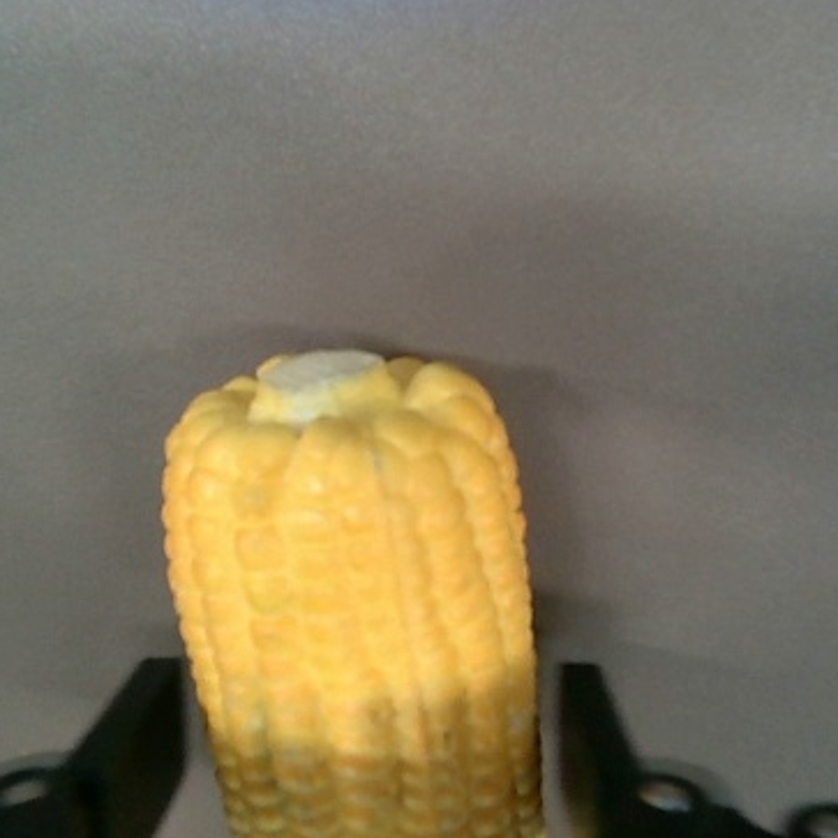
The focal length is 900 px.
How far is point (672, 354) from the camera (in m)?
0.14
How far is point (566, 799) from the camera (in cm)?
14.2
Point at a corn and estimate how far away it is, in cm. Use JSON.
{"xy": [349, 582], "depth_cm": 10.8}
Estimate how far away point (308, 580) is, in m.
0.11
